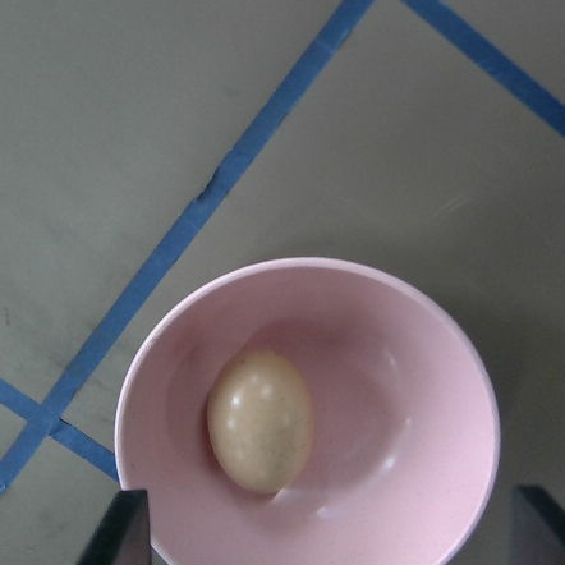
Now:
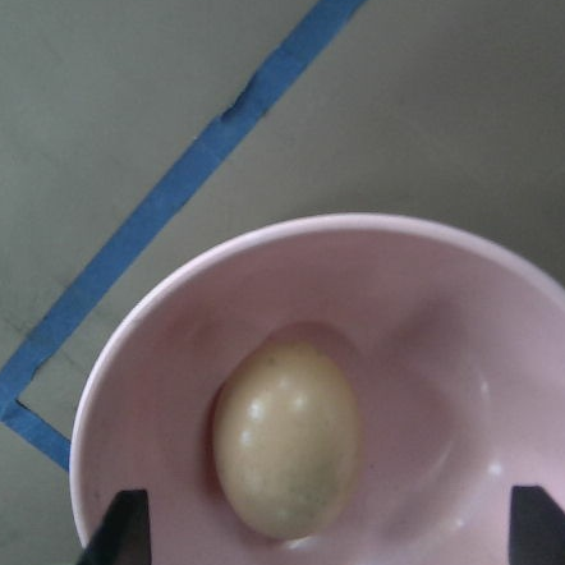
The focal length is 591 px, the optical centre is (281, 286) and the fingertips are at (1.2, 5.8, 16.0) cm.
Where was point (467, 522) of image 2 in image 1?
[394, 463]
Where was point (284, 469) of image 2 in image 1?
[259, 441]
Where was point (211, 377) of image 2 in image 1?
[204, 381]
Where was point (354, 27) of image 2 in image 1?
[282, 133]
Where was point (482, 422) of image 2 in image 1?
[397, 393]
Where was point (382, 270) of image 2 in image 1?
[315, 293]
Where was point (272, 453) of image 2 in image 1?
[250, 430]
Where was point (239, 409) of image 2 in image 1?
[225, 402]
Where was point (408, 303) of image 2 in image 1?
[336, 314]
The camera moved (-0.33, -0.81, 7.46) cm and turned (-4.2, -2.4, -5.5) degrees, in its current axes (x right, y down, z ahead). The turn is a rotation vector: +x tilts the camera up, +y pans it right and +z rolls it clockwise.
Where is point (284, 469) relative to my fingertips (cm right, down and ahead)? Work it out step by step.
In image 1: (259, 441)
Lens distortion: small
Corrected for the turn = (259, 441) rotated by (4.2, 2.4, 5.5) degrees = (271, 394)
Parallax in y = 394 - 469 = -75 px
Pixels from centre = 394 - 286 = 108 px
Depth = (focal length * move down - pixels from centre * move ahead) / parallax = (591 * (-0.81) - 108 * 7.46) / (-75) = (-478.71 - 805.68) / (-75) = -1284.39 / (-75) = 17.1 cm
Right of the camera = (x - centre x) * depth / focal length = (284 - 281) * 17.1 / 591 = 0.1 cm
Down from the camera = (y - centre y) * depth / focal length = (469 - 286) * 17.1 / 591 = 5.3 cm
Offset = (right, down, depth) - fingertips = (0.1, 5.3, 17.1) - (1.2, 5.8, 16.0) = (-1.1, -0.5, 1.1) cm
Between the fingers? maybe
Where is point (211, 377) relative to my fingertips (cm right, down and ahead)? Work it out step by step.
In image 1: (204, 381)
Lens distortion: small
Corrected for the turn = (204, 381) rotated by (4.2, 2.4, 5.5) degrees = (223, 330)
Parallax in y = 330 - 377 = -47 px
Pixels from centre = 330 - 286 = 44 px
Depth = (focal length * move down - pixels from centre * move ahead) / parallax = (591 * (-0.81) - 44 * 7.46) / (-47) = (-478.71 - 328.24) / (-47) = -806.95 / (-47) = 17.2 cm
Right of the camera = (x - centre x) * depth / focal length = (211 - 281) * 17.2 / 591 = -2.0 cm
Down from the camera = (y - centre y) * depth / focal length = (377 - 286) * 17.2 / 591 = 2.6 cm
Offset = (right, down, depth) - fingertips = (-2.0, 2.6, 17.2) - (1.2, 5.8, 16.0) = (-3.2, -3.2, 1.2) cm
Between the fingers? no
